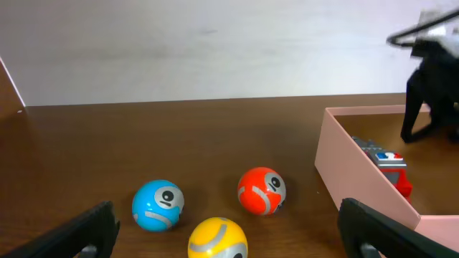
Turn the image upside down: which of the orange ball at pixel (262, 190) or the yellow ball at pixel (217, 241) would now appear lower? The orange ball
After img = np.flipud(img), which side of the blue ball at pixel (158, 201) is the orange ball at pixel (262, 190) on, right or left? Right
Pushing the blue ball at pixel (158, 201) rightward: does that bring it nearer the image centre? Yes
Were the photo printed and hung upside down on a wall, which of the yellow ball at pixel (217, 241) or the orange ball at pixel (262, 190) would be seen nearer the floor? The orange ball
